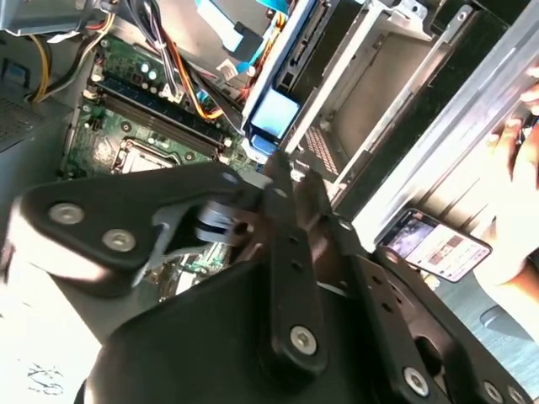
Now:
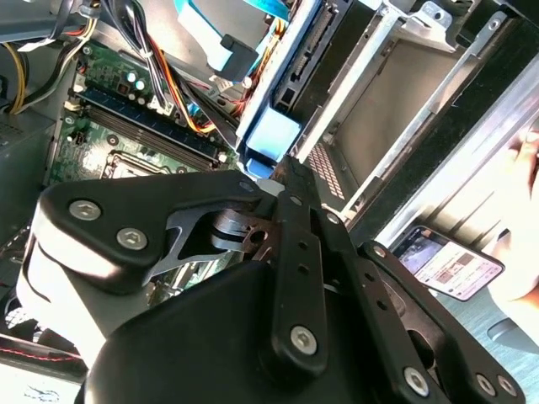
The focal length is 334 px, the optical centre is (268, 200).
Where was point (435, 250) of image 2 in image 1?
[427, 232]
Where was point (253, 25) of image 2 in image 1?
[259, 17]
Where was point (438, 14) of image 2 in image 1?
[415, 7]
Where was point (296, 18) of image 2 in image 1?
[294, 12]
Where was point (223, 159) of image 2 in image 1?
[228, 144]
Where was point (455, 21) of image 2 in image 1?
[429, 13]
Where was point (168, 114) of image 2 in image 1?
[178, 101]
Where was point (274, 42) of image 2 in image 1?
[276, 34]
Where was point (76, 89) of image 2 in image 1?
[94, 79]
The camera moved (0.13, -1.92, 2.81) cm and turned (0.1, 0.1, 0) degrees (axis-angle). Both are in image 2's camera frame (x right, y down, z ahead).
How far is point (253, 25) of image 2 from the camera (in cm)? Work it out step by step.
Same point in image 1: (259, 17)
Lens distortion: small
Corrected for the turn = (259, 17) rotated by (-0.1, -0.1, 0) degrees = (258, 18)
Parallax in y = 18 - 25 = -7 px, too small to triangulate
Depth ≈ 30.3 cm
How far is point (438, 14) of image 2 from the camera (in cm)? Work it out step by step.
Same point in image 1: (415, 7)
Lens distortion: small
Corrected for the turn = (415, 7) rotated by (-0.1, -0.1, 0) degrees = (414, 8)
Parallax in x = 414 - 438 = -24 px
Pixels from centre = 414 - 268 = 146 px
Depth = (focal length * move right - pixels from centre * move ahead) / parallax = (334 * 0.13 - 146 * 2.81) / (-24) = (43.42 - 410.26) / (-24) = -366.84 / (-24) = 15.3 cm
